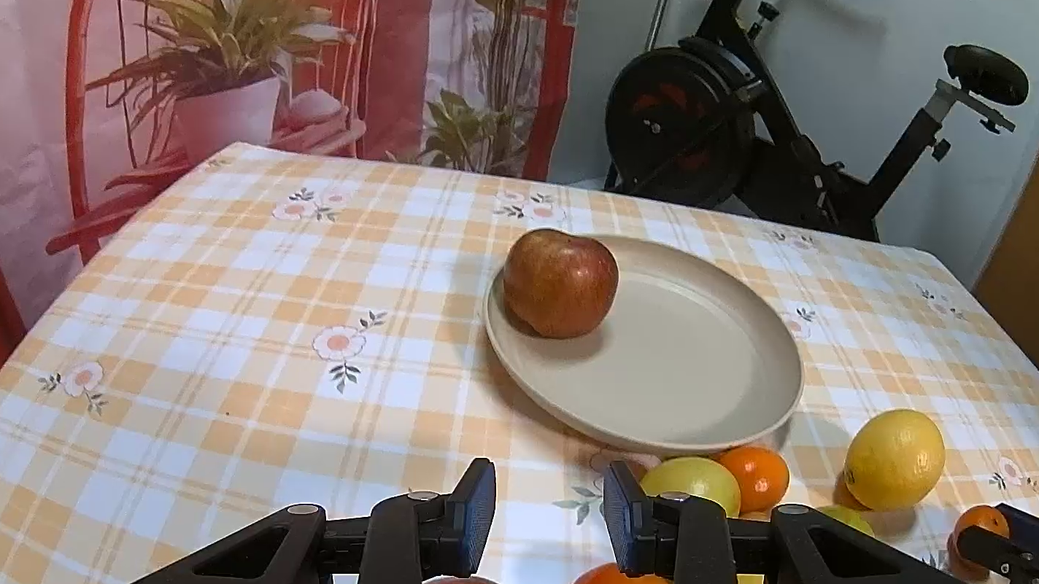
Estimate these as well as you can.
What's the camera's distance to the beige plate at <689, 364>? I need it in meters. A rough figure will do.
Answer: 0.33 meters
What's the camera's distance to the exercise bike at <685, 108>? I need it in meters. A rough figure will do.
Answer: 1.32 meters
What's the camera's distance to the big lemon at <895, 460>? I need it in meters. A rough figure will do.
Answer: 0.23 meters
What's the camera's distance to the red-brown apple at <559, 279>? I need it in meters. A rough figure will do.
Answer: 0.29 meters
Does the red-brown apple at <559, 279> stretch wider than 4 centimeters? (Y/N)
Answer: Y
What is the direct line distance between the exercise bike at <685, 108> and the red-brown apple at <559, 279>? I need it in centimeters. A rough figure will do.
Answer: 124 centimeters
